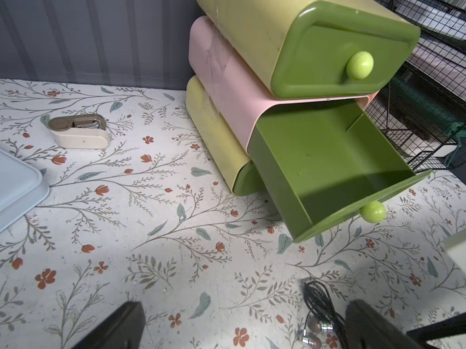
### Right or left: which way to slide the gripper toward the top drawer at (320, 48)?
Right

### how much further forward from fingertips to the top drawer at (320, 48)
15.7 cm

